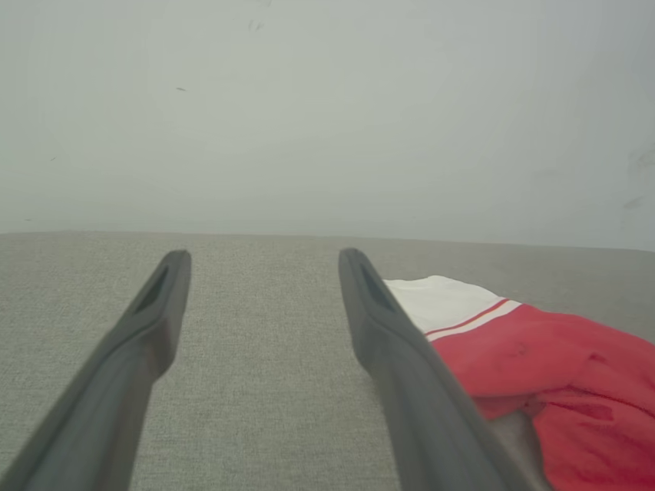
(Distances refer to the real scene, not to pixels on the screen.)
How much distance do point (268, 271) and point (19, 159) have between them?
18.51 inches

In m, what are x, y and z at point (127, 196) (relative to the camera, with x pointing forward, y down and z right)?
(0.591, -0.082, -0.335)

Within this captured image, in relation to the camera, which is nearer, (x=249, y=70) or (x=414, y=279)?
(x=414, y=279)

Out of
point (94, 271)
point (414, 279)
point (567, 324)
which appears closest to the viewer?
point (567, 324)

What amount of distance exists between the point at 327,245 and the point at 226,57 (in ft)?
1.021

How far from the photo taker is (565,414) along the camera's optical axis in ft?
0.797

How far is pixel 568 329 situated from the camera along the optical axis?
0.294 metres

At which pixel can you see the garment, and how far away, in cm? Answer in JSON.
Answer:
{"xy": [594, 384], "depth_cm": 25.2}

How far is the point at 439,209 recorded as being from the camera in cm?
71.7

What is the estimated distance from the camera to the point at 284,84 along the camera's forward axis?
55.6cm

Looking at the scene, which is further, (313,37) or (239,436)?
(313,37)

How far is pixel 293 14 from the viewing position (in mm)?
514

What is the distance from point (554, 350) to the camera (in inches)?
10.47

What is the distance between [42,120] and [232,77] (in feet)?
0.980

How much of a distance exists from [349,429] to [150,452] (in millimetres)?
126

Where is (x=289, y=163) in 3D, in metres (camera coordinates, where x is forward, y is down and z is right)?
(0.616, -0.137, -0.065)

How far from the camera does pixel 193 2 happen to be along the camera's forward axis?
482mm

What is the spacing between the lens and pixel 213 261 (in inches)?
16.25
